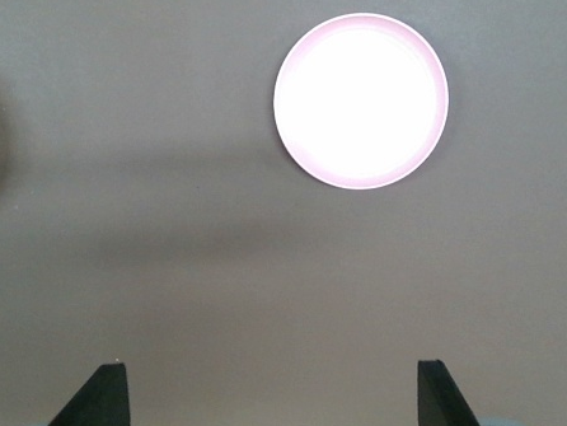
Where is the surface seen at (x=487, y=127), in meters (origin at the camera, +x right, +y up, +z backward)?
(0.241, 0.101, -0.565)

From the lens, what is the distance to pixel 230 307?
646 mm

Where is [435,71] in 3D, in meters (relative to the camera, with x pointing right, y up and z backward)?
(0.170, 0.158, -0.537)

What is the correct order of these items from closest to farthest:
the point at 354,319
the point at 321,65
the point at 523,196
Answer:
the point at 321,65 < the point at 523,196 < the point at 354,319

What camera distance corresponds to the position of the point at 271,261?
0.626 metres

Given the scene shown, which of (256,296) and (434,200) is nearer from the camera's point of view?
(434,200)

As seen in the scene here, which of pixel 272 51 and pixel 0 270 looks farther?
pixel 0 270

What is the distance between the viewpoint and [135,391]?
0.686m

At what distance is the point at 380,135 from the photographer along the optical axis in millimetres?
565

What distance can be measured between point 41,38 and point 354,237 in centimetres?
43.8

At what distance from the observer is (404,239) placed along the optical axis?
60.7 centimetres

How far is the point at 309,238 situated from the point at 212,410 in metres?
0.279

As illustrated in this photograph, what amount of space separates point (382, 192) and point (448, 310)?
0.590ft

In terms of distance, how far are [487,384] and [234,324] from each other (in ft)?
1.134

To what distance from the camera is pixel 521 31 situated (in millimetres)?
535

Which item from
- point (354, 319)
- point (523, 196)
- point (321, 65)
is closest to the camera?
point (321, 65)

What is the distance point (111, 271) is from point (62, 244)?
0.069 metres

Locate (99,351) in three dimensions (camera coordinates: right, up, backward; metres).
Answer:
(-0.245, -0.185, -0.675)

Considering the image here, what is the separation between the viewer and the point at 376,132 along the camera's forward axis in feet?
1.854

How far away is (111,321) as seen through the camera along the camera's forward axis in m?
0.662

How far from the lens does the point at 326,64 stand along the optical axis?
0.547m

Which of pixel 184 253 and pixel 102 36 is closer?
pixel 102 36

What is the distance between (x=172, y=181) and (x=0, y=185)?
21.7cm
